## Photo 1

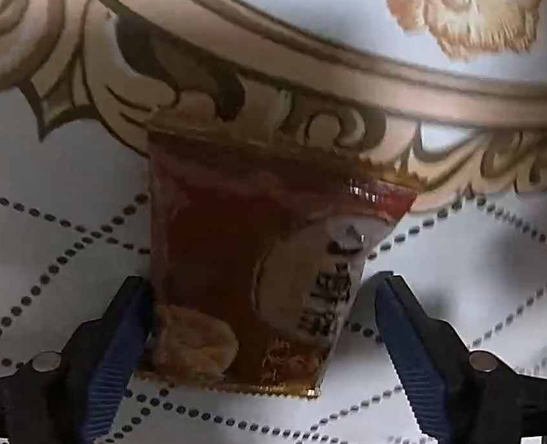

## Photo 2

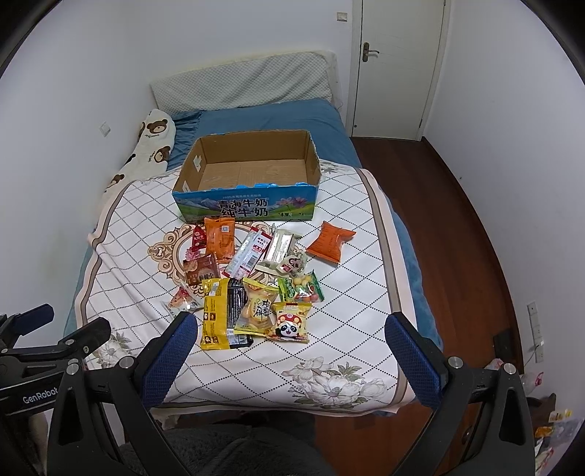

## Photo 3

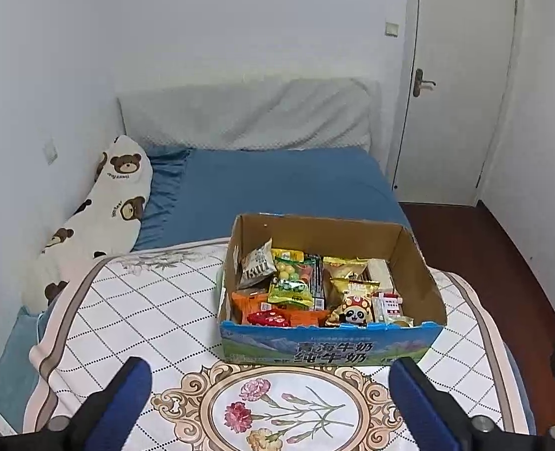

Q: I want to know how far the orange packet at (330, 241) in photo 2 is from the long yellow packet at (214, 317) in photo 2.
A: 20.8 centimeters.
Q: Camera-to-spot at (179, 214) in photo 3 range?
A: 116.7 centimeters.
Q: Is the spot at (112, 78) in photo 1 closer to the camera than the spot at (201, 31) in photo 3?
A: Yes.
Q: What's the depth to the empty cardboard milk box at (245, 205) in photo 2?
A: 35.1 centimeters.
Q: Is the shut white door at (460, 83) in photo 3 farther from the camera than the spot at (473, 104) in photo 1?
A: Yes.
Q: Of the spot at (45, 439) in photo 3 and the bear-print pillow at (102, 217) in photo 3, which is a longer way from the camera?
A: The bear-print pillow at (102, 217) in photo 3.
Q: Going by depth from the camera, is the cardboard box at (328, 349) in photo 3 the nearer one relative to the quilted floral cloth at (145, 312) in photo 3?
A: Yes.
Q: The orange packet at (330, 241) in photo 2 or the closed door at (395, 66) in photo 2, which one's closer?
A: The orange packet.
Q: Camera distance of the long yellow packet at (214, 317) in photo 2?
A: 30.2 centimeters.
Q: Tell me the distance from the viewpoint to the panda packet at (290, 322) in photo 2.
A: 28.5 centimeters.
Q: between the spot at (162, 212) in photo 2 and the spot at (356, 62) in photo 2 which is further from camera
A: The spot at (356, 62) in photo 2.
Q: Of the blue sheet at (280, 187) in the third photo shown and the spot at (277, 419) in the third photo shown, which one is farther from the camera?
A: The blue sheet at (280, 187) in the third photo shown.
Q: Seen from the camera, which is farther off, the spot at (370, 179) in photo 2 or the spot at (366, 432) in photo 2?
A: The spot at (366, 432) in photo 2.
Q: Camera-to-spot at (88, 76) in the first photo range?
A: 7.4 centimeters.
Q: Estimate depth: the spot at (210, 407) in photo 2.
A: 24.9 centimeters.
